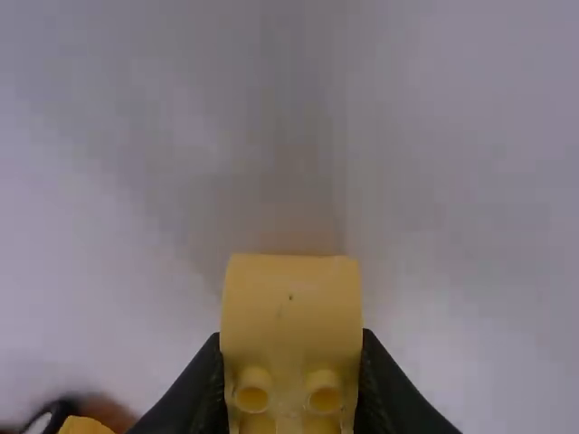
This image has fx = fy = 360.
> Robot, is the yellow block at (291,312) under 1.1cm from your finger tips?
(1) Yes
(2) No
2
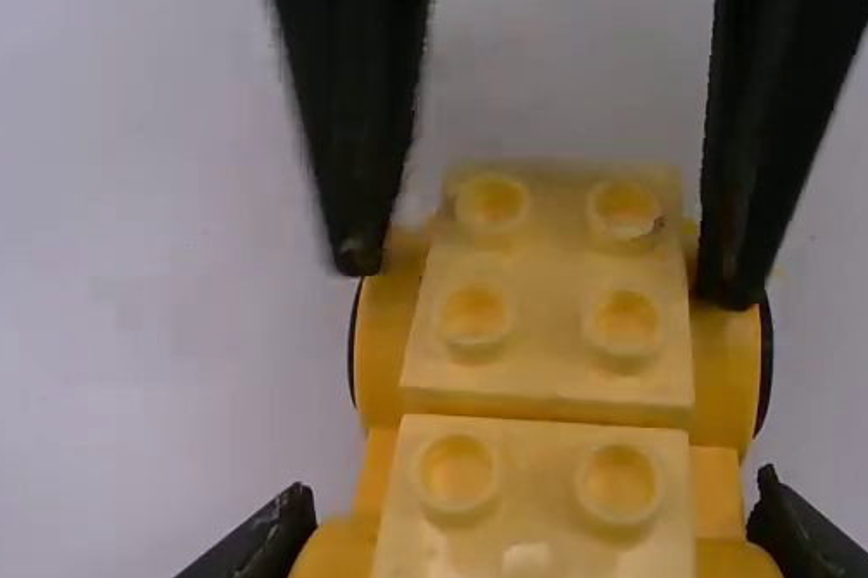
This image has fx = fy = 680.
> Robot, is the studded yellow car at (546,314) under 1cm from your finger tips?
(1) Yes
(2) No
2
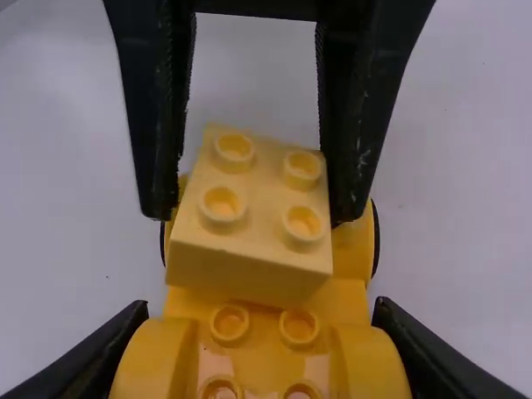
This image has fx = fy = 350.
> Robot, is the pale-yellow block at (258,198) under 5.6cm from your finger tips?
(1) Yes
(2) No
1
